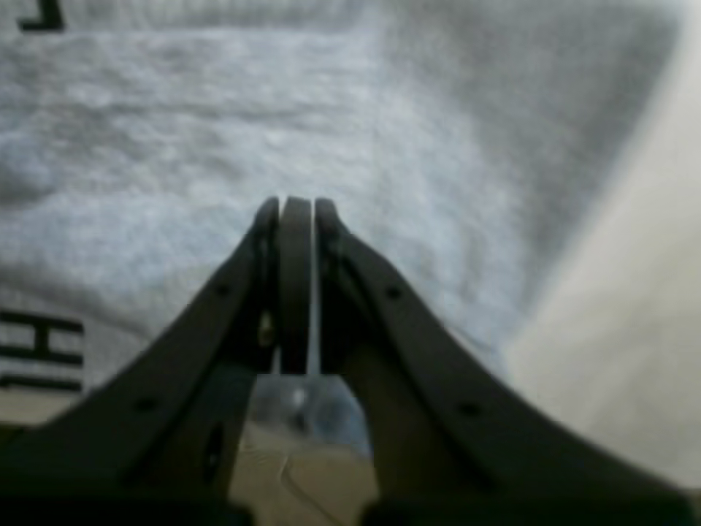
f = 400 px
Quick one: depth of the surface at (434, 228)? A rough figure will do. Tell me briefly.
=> 0.17 m from the camera.
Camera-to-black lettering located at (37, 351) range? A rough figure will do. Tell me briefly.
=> I'd say 0.16 m.
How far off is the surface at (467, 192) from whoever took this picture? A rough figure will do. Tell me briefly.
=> Maybe 0.17 m.
